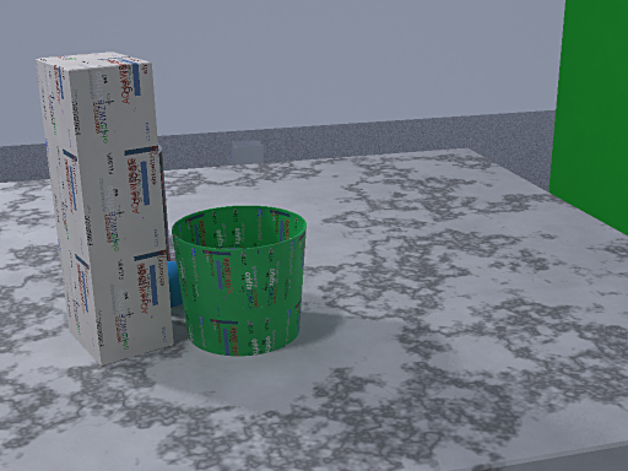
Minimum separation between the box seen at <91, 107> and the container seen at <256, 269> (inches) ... 0.3
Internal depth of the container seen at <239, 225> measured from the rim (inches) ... 3.3
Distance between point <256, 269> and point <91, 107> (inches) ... 6.4
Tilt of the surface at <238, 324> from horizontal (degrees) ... 85
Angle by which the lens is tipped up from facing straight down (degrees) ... 70
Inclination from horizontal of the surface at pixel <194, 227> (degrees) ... 86
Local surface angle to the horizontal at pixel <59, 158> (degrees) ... 90
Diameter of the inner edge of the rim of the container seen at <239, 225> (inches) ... 4.0
